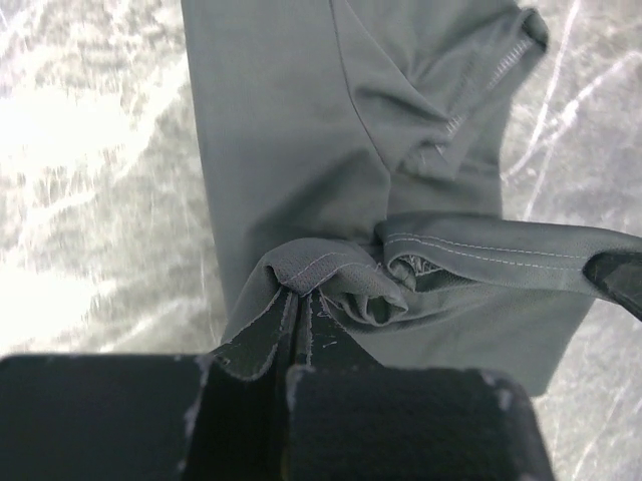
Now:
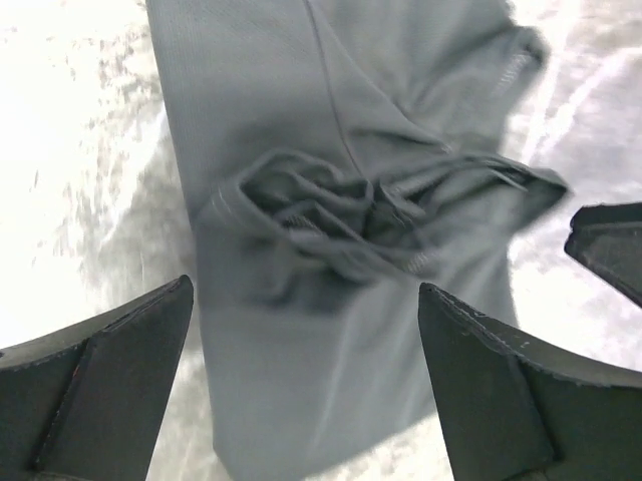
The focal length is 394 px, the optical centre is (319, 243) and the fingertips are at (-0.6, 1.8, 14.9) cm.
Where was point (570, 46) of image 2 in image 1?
[576, 43]
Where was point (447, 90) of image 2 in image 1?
[451, 65]
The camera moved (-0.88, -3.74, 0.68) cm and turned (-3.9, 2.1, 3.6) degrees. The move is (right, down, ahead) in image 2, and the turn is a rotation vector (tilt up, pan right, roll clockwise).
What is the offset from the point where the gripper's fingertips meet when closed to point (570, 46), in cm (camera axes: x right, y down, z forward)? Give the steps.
Same point in image 1: (576, 43)
Lens distortion: small
Corrected for the turn = (576, 43) rotated by (3.9, -2.1, -3.6) degrees = (551, -3)
Disparity in y = -3 − 46 = -49 px
Pixels from centre = -3 − 243 = -246 px
Depth = (focal length × move down − pixels from centre × move ahead) ÷ disparity = (394 × (-3.74) − (-246) × 0.68) ÷ (-49) = (-1473.56 − (-167.28)) ÷ (-49) = -1306.28 ÷ (-49) = 26.7 cm
Right of the camera ≈ 17.2 cm
Down from the camera ≈ -13.5 cm
Offset = (right, down, depth) − fingertips = (17.2, -13.5, 26.7) − (-0.6, 1.8, 14.9) = (17.8, -15.3, 11.8) cm
Is that point where the fingertips would close? no
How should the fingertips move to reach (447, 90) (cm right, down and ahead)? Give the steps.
Same point in image 1: (451, 65)
Lens distortion: small
Corrected for the turn = (451, 65) rotated by (3.9, -2.1, -3.6) degrees = (427, 26)
Disparity in y = 26 − 90 = -64 px
Pixels from centre = 26 − 243 = -217 px
Depth = (focal length × move down − pixels from centre × move ahead) ÷ disparity = (394 × (-3.74) − (-217) × 0.68) ÷ (-64) = (-1473.56 − (-147.56)) ÷ (-64) = -1326 ÷ (-64) = 20.7 cm
Right of the camera = (x − centre x) × depth ÷ focal length = (447 − 319) × 20.7 ÷ 394 = 6.7 cm
Down from the camera = (y − centre y) × depth ÷ focal length = (90 − 243) × 20.7 ÷ 394 = -8.0 cm
Offset = (right, down, depth) − fingertips = (6.7, -8.0, 20.7) − (-0.6, 1.8, 14.9) = (7.3, -9.8, 5.8) cm
Is that point where the fingertips would close? no
